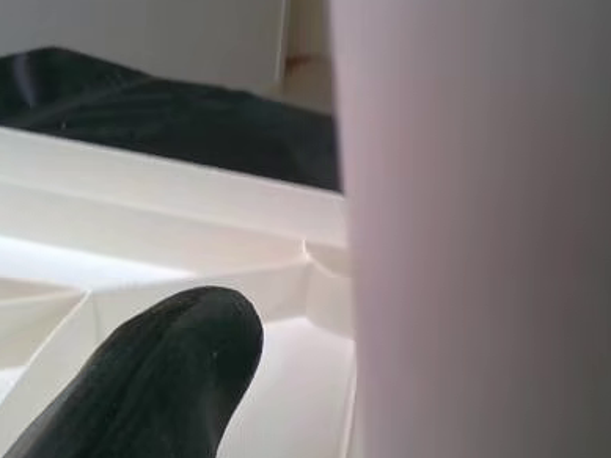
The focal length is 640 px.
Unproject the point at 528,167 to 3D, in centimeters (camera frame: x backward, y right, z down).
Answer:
(-6.6, 2.4, -0.7)

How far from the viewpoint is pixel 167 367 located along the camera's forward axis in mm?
75

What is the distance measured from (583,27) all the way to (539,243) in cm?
2.2

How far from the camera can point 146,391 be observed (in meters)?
0.071

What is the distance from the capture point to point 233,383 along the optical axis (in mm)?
93

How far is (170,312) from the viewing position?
8.7 cm

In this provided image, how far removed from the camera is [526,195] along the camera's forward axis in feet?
0.220

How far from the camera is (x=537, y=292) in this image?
0.067 meters

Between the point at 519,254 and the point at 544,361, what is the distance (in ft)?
0.040

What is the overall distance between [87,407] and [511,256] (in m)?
0.048

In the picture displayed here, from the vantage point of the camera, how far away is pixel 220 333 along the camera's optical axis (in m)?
0.090

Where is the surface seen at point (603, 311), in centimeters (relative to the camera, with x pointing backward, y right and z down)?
(-6.0, 3.0, 0.8)

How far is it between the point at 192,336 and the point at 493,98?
48mm

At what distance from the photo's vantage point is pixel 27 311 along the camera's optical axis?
0.277 m

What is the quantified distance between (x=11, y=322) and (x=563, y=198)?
264 millimetres

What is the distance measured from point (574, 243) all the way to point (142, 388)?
0.048 metres

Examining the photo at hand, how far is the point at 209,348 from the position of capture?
8.6cm

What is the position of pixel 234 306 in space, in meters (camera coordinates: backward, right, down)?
(-0.100, -0.011, 0.012)
